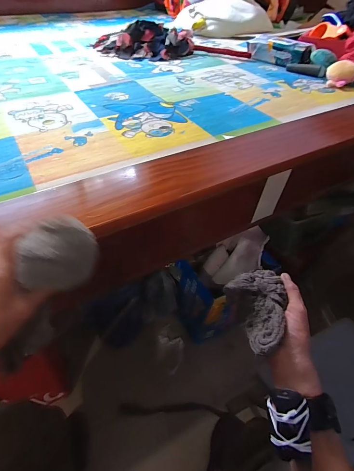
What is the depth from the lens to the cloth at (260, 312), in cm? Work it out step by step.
Edges: (242, 273), (277, 348)
Actual size across the line of sight ≈ 12.5 cm
Size in pixels = √((277 − 242)² + (348 − 273)²) = 83 px
Focal length ≈ 270 px
Distance from the camera = focal length × actual size / size in pixels = 270 × 12.5 / 83 = 40.7 cm
